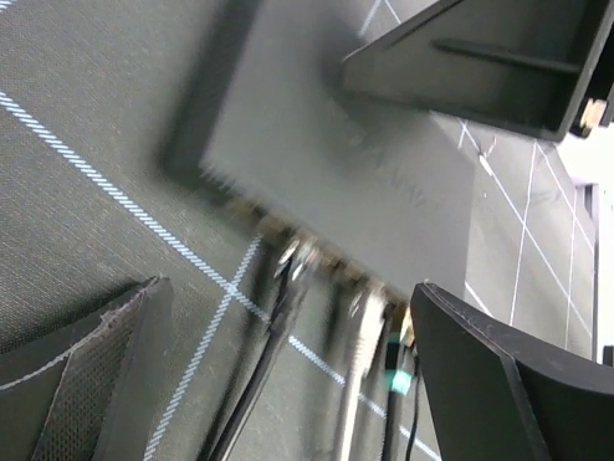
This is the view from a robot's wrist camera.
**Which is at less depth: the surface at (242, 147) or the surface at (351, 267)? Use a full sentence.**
Depth-wise, of the surface at (242, 147) and the surface at (351, 267), the nearer is the surface at (242, 147).

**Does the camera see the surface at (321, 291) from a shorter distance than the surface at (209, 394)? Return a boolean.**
false

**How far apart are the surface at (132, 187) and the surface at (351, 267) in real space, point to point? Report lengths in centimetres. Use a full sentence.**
Between the surface at (132, 187) and the surface at (351, 267), the distance is 8.6 centimeters.

